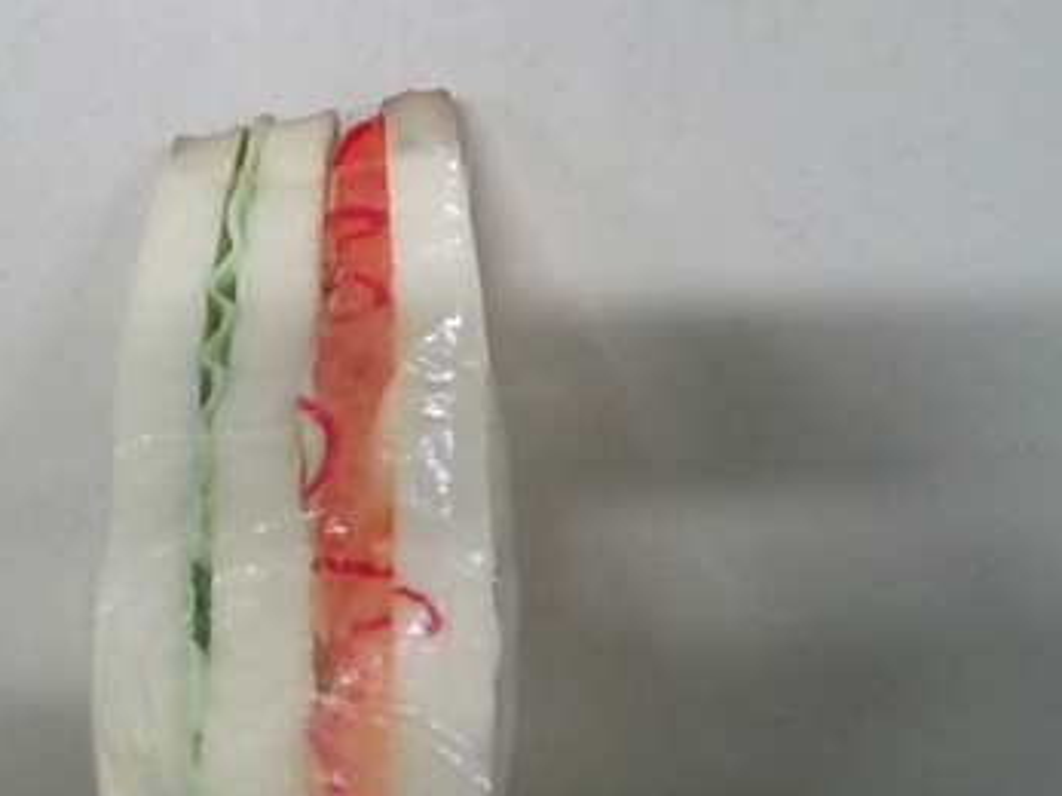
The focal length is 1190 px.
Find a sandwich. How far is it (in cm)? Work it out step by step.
Position in the image: (310, 619)
Edge pixels: (90, 630), (509, 630)
Span in the image = 509 − 90 = 419 px
True span ≈ 5.0 cm
Depth = focal length × true span / span in the image = 1190 × 5.0 / 419 = 14.2 cm
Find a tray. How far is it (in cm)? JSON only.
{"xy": [931, 160], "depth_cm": 18.5}
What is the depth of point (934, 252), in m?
0.188
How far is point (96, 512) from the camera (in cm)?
21.2
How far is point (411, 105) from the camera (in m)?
0.183
